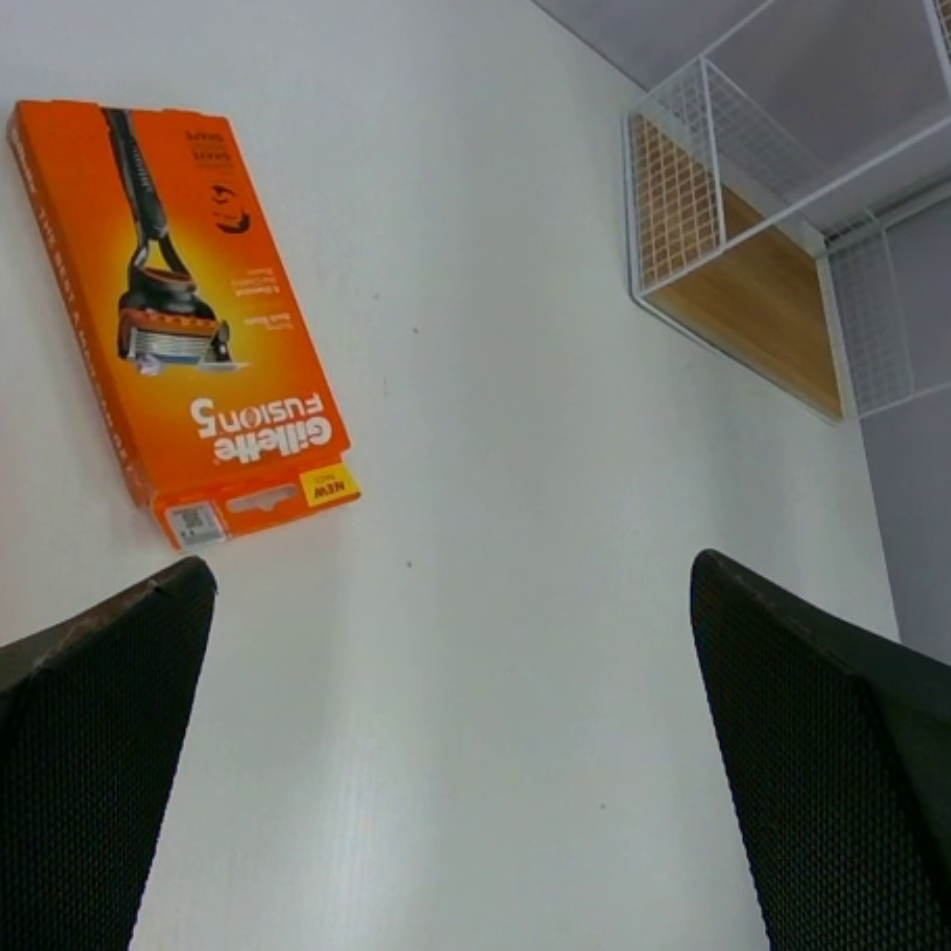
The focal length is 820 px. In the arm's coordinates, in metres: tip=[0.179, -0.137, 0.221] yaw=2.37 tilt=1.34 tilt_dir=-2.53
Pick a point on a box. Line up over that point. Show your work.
Box: at (228, 436)
Spot straight below the gripper: (78, 693)
Offset right in the image ≈ 0.037 m
Offset up in the image ≈ 0.108 m
Image right, in the arm's axes = (cos(yaw), sin(yaw)) = (cos(2.37), sin(2.37)) = (-0.717, 0.697)
Image up, in the arm's axes = (-sin(yaw), cos(yaw)) = (-0.697, -0.717)
Move = offset right × image right + offset up × image up = 0.037 × (-0.717, 0.697) + 0.108 × (-0.697, -0.717) = (-0.102, -0.052) m
Target = tip + move = (0.179, -0.137) + (-0.102, -0.052) = (0.077, -0.189) m
Distance to move = √((-0.102)² + (-0.052)²) = 0.114 m
Lined up already (within 0.02 m)? 0.114 ≥ 0.02, so no
